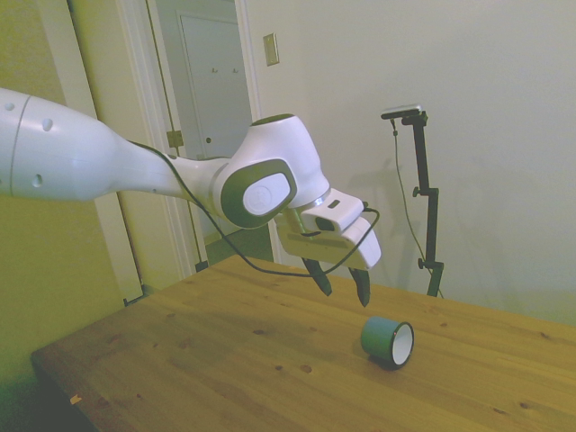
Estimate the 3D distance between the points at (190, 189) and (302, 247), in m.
0.215
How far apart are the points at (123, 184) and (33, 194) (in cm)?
11.6
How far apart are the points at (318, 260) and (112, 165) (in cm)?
38.3
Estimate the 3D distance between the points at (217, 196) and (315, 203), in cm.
14.6
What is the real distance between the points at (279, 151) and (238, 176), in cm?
7.2
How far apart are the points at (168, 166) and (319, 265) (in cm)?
31.7
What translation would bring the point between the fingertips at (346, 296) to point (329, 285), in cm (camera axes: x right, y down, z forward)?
-2.8, -1.5, 2.7
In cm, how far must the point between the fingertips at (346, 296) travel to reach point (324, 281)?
5.0
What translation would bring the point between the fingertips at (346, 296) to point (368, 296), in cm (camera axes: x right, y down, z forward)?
3.1, -0.9, -3.9
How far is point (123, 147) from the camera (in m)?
0.446
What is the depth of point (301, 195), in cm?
52.8
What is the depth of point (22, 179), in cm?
35.0
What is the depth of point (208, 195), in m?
0.518
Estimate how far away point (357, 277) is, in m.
0.582
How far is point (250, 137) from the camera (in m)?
0.499
